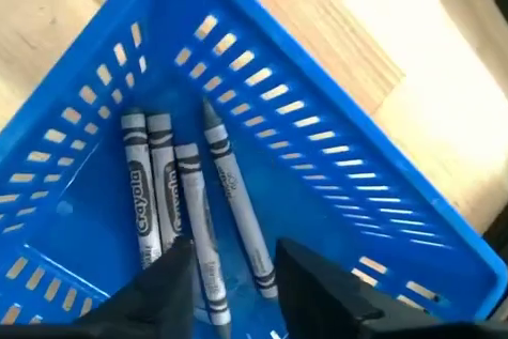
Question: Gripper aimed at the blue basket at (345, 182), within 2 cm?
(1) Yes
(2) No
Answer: 2

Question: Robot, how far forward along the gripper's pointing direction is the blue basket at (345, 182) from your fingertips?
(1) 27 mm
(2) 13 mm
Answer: 1

